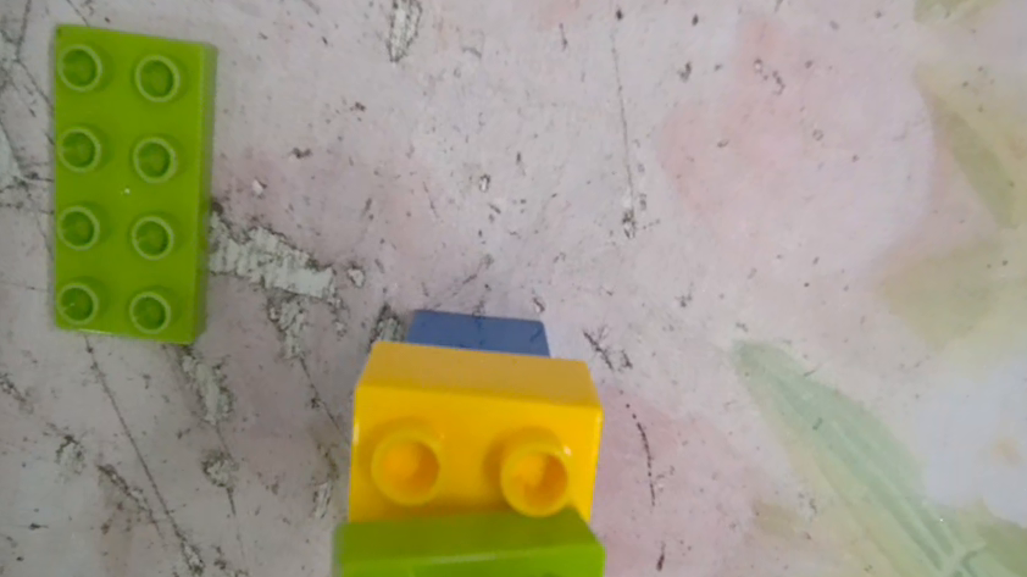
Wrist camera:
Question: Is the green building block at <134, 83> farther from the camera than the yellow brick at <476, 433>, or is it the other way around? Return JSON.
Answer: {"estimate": "green building block"}

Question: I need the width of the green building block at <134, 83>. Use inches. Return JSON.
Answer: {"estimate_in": 1.3}

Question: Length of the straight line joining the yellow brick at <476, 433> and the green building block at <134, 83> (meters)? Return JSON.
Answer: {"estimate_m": 0.118}

